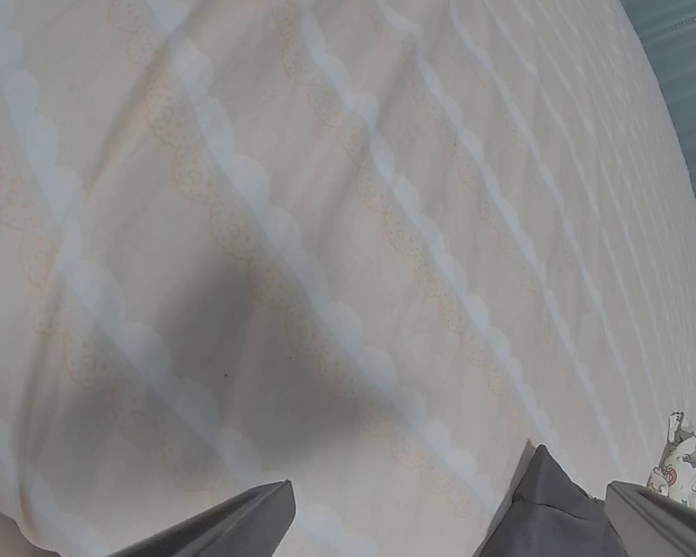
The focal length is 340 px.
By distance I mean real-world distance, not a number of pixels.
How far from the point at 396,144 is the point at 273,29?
88mm

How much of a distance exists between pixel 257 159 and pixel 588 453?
14.05 inches

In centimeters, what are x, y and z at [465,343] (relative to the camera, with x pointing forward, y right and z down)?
(18.9, 6.8, 3.8)

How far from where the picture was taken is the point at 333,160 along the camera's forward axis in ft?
0.541

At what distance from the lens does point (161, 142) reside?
5.16 inches

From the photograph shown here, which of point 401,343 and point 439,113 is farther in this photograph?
point 439,113

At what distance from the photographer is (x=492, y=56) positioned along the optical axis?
9.54 inches

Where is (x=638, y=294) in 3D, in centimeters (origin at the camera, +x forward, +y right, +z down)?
(34.2, 37.7, 1.0)

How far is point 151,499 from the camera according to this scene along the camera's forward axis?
0.365 ft

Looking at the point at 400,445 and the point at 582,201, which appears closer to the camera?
the point at 400,445

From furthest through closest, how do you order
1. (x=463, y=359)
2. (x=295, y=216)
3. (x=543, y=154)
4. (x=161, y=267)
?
(x=543, y=154), (x=463, y=359), (x=295, y=216), (x=161, y=267)

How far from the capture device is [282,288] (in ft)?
0.482

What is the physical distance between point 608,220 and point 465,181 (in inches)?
9.56

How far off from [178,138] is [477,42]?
0.773ft

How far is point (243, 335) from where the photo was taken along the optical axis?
137 millimetres

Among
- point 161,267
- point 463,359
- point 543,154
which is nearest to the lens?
point 161,267

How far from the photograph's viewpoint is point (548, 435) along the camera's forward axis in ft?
0.710

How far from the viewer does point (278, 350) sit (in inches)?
5.62

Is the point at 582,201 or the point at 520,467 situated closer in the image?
the point at 520,467

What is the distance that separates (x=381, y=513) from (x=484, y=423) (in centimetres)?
8.6

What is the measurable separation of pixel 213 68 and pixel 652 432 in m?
0.628

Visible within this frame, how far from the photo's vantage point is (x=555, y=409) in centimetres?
22.4

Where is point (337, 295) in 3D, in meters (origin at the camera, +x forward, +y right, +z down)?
(0.158, -0.005, 0.008)
